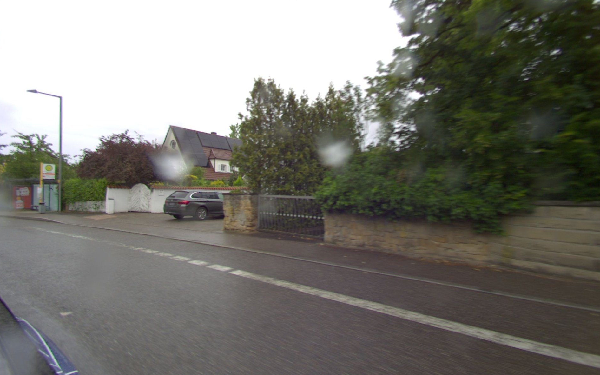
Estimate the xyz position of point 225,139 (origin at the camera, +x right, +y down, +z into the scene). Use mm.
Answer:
(-11280, -7046, 47512)

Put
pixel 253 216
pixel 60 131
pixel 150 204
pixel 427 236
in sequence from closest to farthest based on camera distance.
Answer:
pixel 427 236 < pixel 253 216 < pixel 150 204 < pixel 60 131

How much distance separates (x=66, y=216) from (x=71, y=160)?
8658mm

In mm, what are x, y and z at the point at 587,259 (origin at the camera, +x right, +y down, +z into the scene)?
(4150, 1013, 4616)

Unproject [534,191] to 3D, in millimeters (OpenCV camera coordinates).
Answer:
(3759, 67, 5115)

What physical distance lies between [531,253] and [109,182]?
21.0 m

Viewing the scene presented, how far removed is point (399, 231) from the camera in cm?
693

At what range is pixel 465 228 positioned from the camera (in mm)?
6105

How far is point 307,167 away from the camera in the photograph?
11.6 metres

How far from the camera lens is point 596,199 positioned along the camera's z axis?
460 cm

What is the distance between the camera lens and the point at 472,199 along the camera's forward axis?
18.6ft

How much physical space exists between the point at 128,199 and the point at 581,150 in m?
21.4

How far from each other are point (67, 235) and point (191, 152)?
30143 mm

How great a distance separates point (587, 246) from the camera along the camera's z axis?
15.2 feet

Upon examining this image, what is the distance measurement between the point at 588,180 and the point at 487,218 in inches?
57.2

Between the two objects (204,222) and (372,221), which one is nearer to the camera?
(372,221)

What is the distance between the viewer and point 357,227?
7.66 metres

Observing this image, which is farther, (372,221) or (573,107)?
(372,221)

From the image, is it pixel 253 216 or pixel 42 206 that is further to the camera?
pixel 42 206

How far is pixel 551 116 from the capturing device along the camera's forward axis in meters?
5.14

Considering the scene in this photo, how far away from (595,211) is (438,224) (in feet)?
7.64

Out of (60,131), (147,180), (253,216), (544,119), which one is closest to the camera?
(544,119)

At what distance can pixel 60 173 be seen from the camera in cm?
2422
